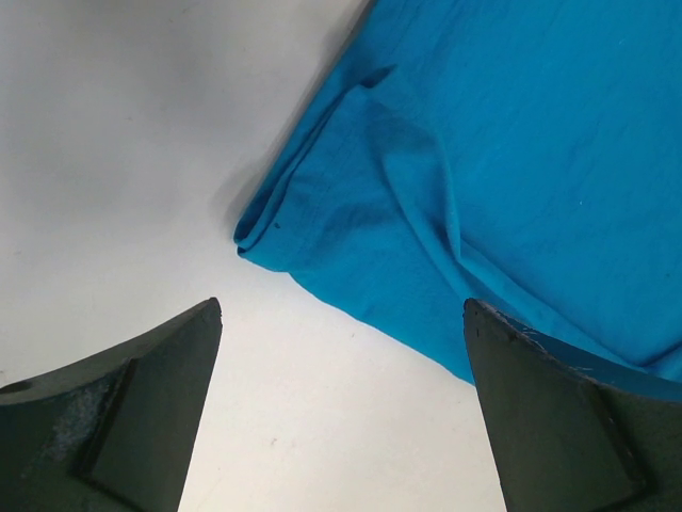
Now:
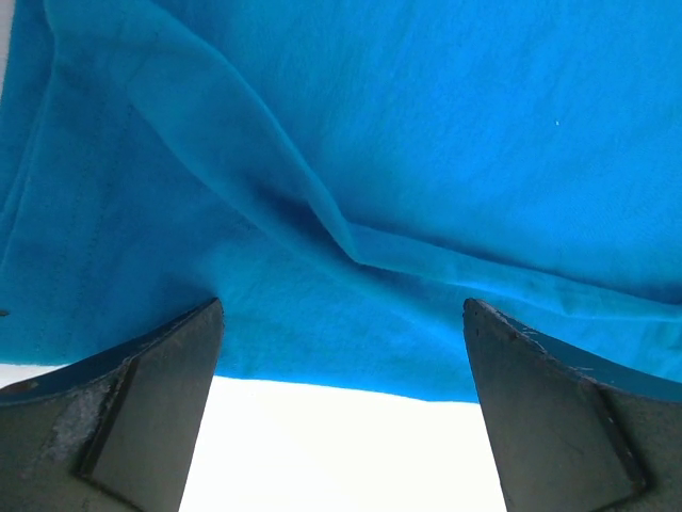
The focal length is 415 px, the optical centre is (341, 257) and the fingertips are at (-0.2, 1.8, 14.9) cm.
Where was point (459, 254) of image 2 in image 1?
[507, 277]
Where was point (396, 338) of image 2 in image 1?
[452, 323]
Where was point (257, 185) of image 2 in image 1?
[416, 197]
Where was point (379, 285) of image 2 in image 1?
[459, 278]
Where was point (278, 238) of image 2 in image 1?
[416, 228]
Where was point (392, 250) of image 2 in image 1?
[475, 260]
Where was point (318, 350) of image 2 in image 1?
[408, 315]
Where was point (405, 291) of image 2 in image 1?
[469, 288]
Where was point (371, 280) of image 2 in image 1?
[456, 273]
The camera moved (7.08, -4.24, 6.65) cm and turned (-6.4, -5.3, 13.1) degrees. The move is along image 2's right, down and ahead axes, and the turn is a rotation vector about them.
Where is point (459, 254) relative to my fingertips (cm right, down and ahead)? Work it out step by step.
Same point in image 1: (507, 277)
Lens distortion: small
With the camera's turn undone = (507, 277) rotated by (6.4, 5.3, -13.1) degrees = (549, 186)
Parallax in x = 549 − 459 = 90 px
Pixels from centre = 549 − 341 = 208 px
Depth = (focal length × move right − pixels from centre × move ahead) ÷ parallax = (415 × 7.08 − 208 × 6.65) ÷ 90 = (2938.2 − 1383.2) ÷ 90 = 1555 ÷ 90 = 17.3 cm
Right of the camera = (x − centre x) × depth ÷ focal length = (459 − 341) × 17.3 ÷ 415 = 4.9 cm
Down from the camera = (y − centre y) × depth ÷ focal length = (254 − 257) × 17.3 ÷ 415 = -0.1 cm
From the fingertips = (right, down, depth) − fingertips = (4.9, -0.1, 17.3) − (-0.2, 1.8, 14.9) = (5.1, -1.9, 2.4) cm
Between the fingers? no
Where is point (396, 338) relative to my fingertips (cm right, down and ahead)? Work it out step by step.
Same point in image 1: (452, 323)
Lens distortion: small
With the camera's turn undone = (452, 323) rotated by (6.4, 5.3, -13.1) degrees = (500, 246)
Parallax in x = 500 − 396 = 104 px
Pixels from centre = 500 − 341 = 159 px
Depth = (focal length × move right − pixels from centre × move ahead) ÷ parallax = (415 × 7.08 − 159 × 6.65) ÷ 104 = (2938.2 − 1057.35) ÷ 104 = 1880.85 ÷ 104 = 18.1 cm
Right of the camera = (x − centre x) × depth ÷ focal length = (396 − 341) × 18.1 ÷ 415 = 2.4 cm
Down from the camera = (y − centre y) × depth ÷ focal length = (338 − 257) × 18.1 ÷ 415 = 3.5 cm
From the fingertips = (right, down, depth) − fingertips = (2.4, 3.5, 18.1) − (-0.2, 1.8, 14.9) = (2.6, 1.7, 3.2) cm
Between the fingers? no
